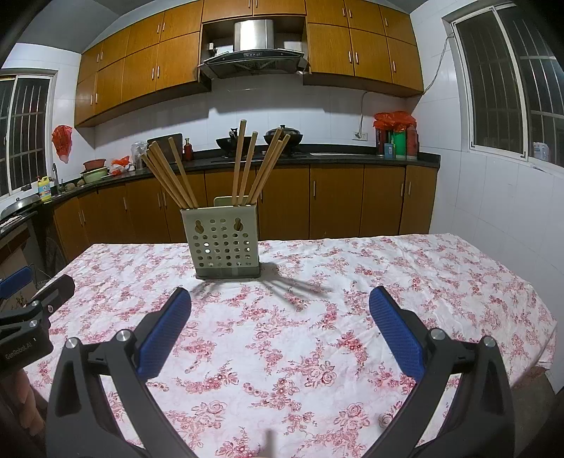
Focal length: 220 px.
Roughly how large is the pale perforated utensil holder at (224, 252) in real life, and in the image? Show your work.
Actual span ~ 15.7 cm
Edge pixels: (217, 197), (222, 278)
Span in the image = sqrt((222 - 217)**2 + (278 - 197)**2) = 81 px
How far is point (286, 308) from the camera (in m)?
0.33
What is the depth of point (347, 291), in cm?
35.7
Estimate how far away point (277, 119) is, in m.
1.87
